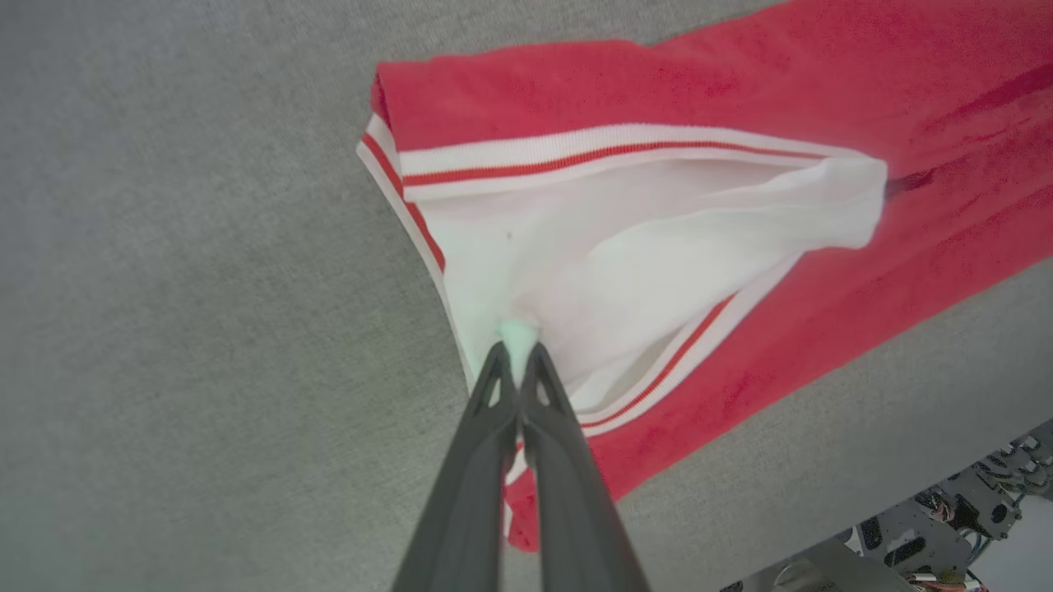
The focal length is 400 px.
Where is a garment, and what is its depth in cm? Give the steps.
Location: (758, 113)
Edges: (698, 31), (757, 409)
Apparent size = sqrt((757 - 698)**2 + (409 - 31)**2) = 383 px
Physical size ~ 17.1 cm
Depth = focal length * physical size / apparent size = 400 * 17.1 / 383 = 17.9 cm
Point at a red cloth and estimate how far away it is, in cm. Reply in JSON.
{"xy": [908, 80], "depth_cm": 17.8}
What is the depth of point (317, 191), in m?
0.170
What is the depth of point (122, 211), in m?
0.168
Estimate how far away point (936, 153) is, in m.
0.183
